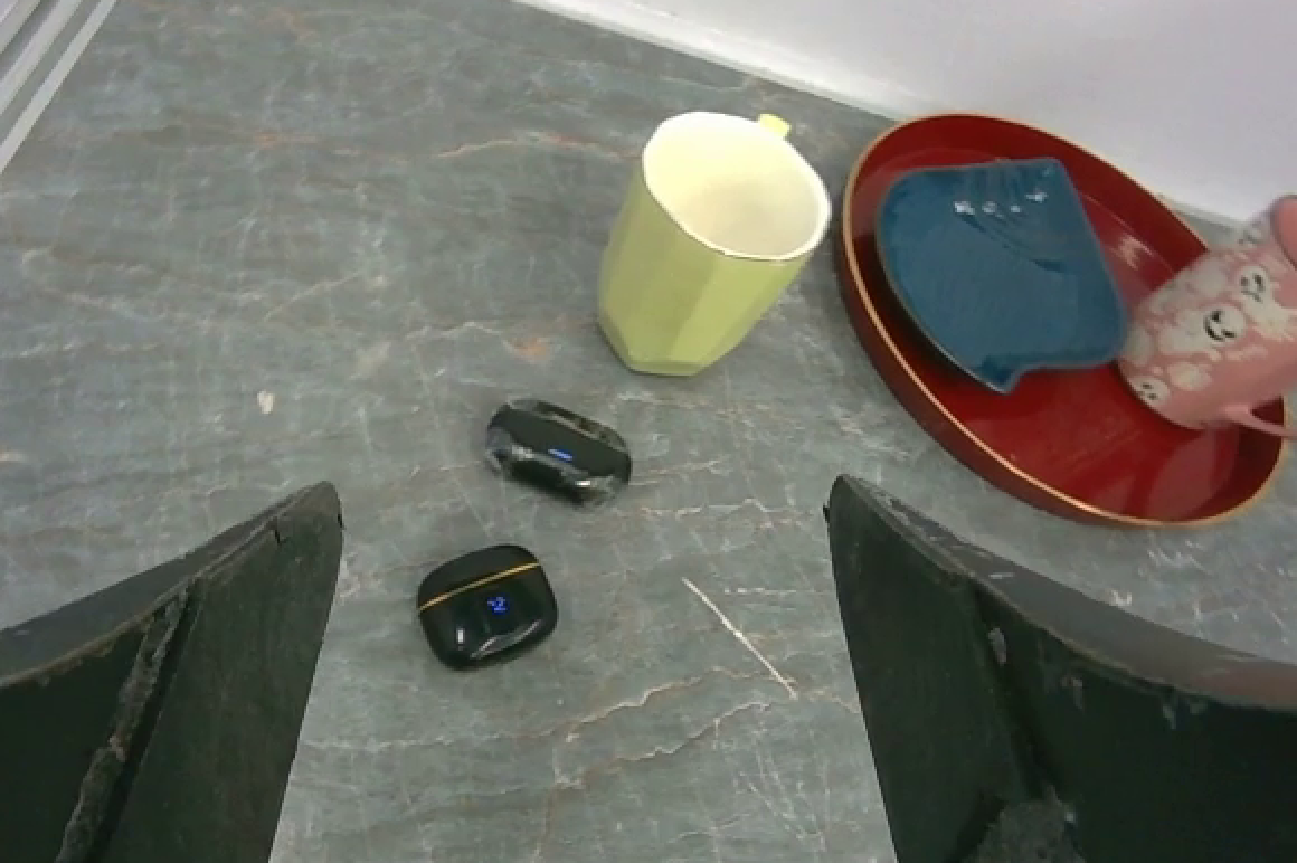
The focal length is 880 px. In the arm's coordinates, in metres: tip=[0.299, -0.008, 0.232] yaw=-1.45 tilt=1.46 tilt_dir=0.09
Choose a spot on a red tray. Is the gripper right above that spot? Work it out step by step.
Red tray: at (1070, 441)
Spot straight below the gripper: (441, 757)
Offset right in the image ~ 0.336 m
Offset up in the image ~ 0.180 m
Image right, in the arm's axes = (cos(yaw), sin(yaw)) = (cos(-1.45), sin(-1.45)) = (0.121, -0.993)
Image up, in the arm's axes = (-sin(yaw), cos(yaw)) = (0.993, 0.121)
Move = offset right * image right + offset up * image up = 0.336 * (0.121, -0.993) + 0.180 * (0.993, 0.121) = (0.219, -0.312) m
Target = tip + move = (0.299, -0.008) + (0.219, -0.312) = (0.518, -0.320) m
Distance to move = sqrt(0.219**2 + (-0.312)**2) = 0.381 m
Lined up (within 0.02 m)? 0.381 >= 0.02, so no
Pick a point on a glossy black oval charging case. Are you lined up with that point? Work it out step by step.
Glossy black oval charging case: at (484, 604)
Spot straight below the gripper: (441, 757)
Offset right in the image ~ 0.009 m
Offset up in the image ~ 0.051 m
Image right, in the arm's axes = (cos(yaw), sin(yaw)) = (cos(-1.45), sin(-1.45)) = (0.121, -0.993)
Image up, in the arm's axes = (-sin(yaw), cos(yaw)) = (0.993, 0.121)
Move = offset right * image right + offset up * image up = 0.009 * (0.121, -0.993) + 0.051 * (0.993, 0.121) = (0.052, -0.003) m
Target = tip + move = (0.299, -0.008) + (0.052, -0.003) = (0.351, -0.011) m
Distance to move = sqrt(0.052**2 + (-0.003)**2) = 0.052 m
Lined up (within 0.02 m)? 0.052 >= 0.02, so no
